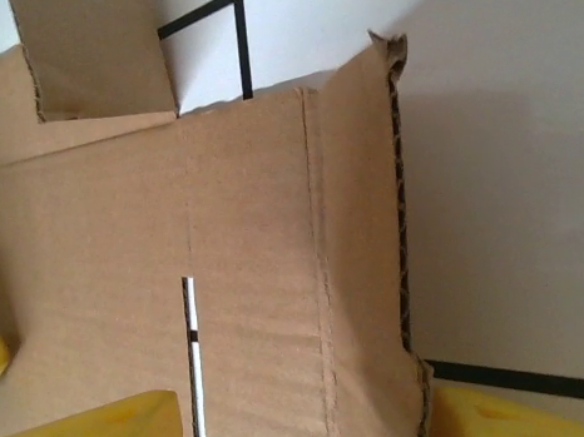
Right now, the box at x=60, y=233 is seventeen centimetres from the gripper tips.
